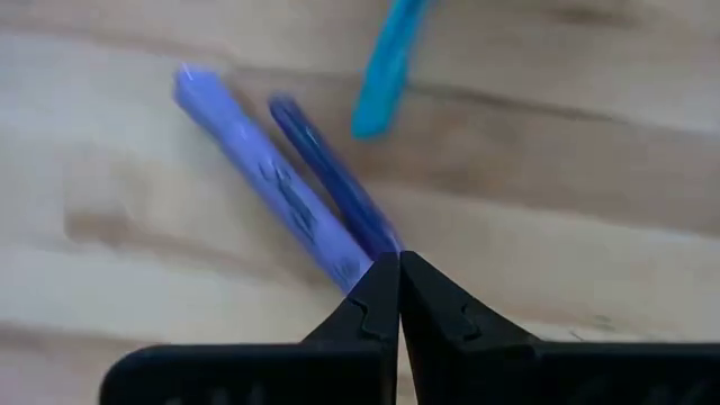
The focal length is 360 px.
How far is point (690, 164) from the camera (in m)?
0.16
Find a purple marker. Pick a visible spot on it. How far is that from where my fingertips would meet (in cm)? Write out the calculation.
Where the fingertips would meet: pixel (402, 265), depth ≈ 10.9 cm
Purple marker: pixel (204, 97), depth ≈ 13.3 cm
Ahead = object depth − fingertip depth = 13.3 − 10.9 = 2.4 cm
Right of the fingertips ≈ -7.0 cm
Down from the fingertips ≈ -5.8 cm
Straight-line distance = √(ahead² + right² + down²) = √(2.4² + (-7.0)² + (-5.8)²) = 9.4 cm
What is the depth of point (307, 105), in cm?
14.9
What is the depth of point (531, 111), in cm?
15.1
